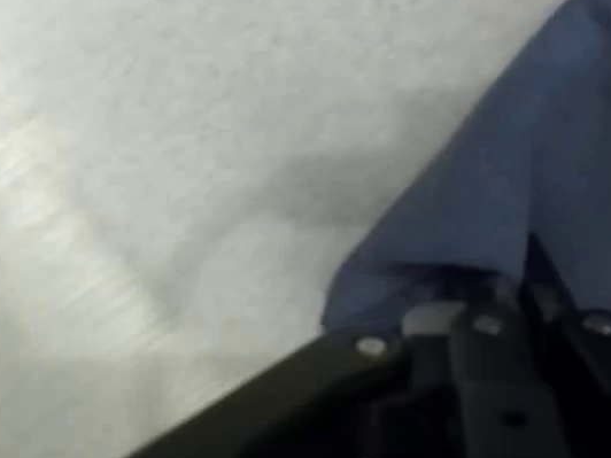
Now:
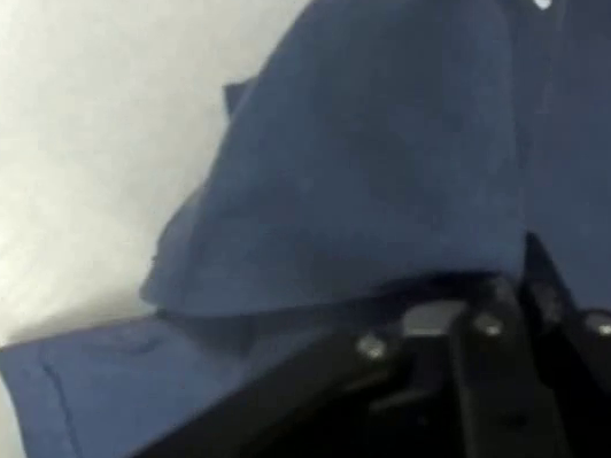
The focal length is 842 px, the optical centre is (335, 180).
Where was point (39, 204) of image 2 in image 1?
[70, 174]
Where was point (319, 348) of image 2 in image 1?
on the gripper
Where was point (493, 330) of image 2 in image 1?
on the gripper
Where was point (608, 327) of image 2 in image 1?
on the gripper
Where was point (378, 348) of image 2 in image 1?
on the gripper
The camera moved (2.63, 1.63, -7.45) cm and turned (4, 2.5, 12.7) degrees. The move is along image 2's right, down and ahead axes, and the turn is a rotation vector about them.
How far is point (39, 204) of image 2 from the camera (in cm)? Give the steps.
In image 1: (70, 174)
Lens distortion: small
Without the rotation = (70, 174) rotated by (-4, -2.5, -12.7) degrees = (40, 296)
Shift in y = 296 - 204 = 92 px
Pixels from centre = 296 - 180 = 116 px
Depth = (focal length * move down - pixels from centre * move ahead) / shift = (842 * 1.63 - 116 * (-7.45)) / 92 = (1372.46 - (-864.2)) / 92 = 2236.66 / 92 = 24.3 cm
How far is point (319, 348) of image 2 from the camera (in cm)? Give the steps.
In image 1: it moves with the camera, so can't triangulate
Estimated depth ≈ 12.1 cm
